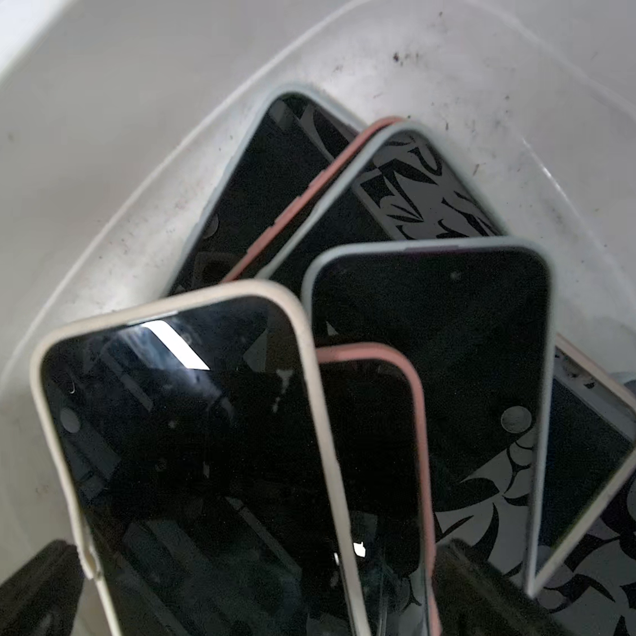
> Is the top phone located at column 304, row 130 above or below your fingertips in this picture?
Above.
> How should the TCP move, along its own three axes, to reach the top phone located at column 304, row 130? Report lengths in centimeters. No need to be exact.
Right: 1 cm, up: 9 cm, forward: 8 cm.
